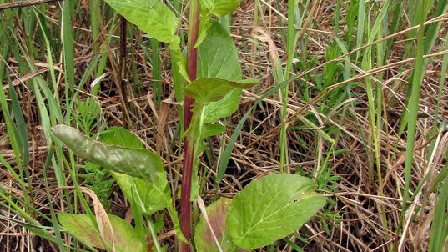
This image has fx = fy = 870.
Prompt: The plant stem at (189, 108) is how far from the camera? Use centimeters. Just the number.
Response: 58.3

